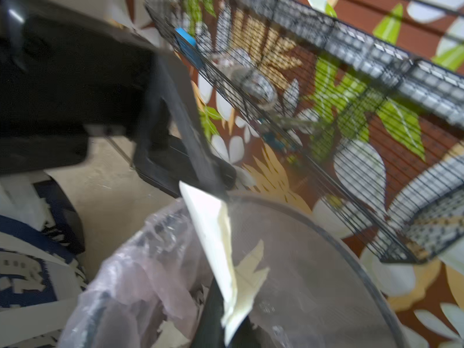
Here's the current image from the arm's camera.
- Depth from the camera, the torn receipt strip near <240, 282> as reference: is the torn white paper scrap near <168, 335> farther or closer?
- farther
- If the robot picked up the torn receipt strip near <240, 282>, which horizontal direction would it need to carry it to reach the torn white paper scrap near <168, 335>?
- left
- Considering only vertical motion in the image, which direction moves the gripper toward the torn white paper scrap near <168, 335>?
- down
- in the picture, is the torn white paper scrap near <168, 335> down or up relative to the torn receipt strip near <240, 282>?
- down
